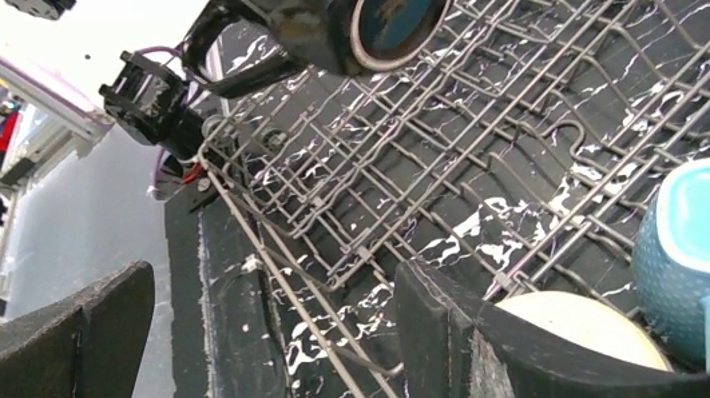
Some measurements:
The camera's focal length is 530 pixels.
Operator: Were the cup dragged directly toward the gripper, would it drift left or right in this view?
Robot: left
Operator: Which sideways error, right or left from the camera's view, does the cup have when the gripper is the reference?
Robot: right
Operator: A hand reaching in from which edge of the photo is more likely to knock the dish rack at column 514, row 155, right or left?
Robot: right
